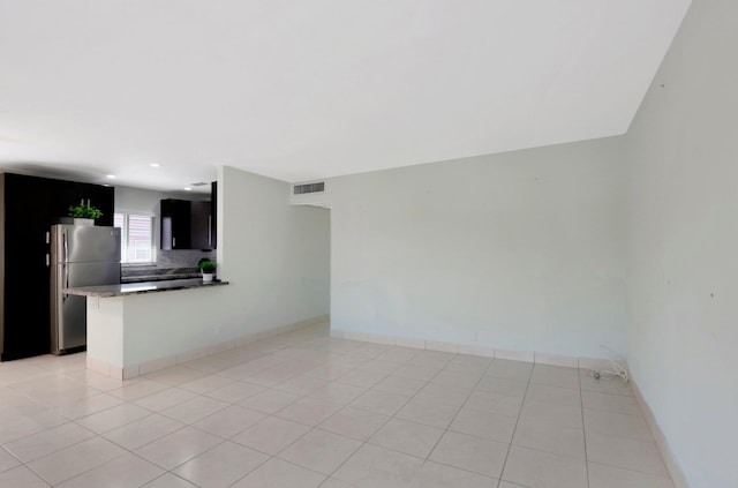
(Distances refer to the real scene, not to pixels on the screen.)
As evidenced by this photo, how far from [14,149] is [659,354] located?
6533 mm

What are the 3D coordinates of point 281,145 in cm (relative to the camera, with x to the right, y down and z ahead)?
(-99, -111, 398)

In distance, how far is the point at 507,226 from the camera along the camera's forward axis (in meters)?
4.24

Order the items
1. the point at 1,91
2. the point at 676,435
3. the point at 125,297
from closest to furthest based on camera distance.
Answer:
the point at 676,435
the point at 1,91
the point at 125,297

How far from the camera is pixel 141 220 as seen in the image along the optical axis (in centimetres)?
685

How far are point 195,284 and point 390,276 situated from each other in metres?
2.59

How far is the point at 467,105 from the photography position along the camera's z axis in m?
2.89

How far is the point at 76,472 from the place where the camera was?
215 centimetres

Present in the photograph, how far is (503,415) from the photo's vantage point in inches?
112

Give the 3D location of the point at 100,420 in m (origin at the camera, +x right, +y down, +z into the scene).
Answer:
(-2.15, 1.42, 2.81)

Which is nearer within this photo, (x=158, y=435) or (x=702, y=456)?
(x=702, y=456)

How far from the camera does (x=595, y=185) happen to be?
149 inches

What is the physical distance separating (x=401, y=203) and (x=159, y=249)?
5.17m

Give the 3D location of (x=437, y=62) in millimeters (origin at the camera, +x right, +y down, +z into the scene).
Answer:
(438, -1156, 2234)

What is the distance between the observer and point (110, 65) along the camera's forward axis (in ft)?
7.34

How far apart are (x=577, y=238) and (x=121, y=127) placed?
4.81m

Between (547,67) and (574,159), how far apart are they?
6.38 ft

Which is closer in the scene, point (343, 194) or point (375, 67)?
point (375, 67)

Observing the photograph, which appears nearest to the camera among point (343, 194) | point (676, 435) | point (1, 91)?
point (676, 435)

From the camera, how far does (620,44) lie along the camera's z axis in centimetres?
206

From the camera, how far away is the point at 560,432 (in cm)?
259

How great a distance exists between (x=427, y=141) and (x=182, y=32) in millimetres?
2532

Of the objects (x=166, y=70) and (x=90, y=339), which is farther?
(x=90, y=339)
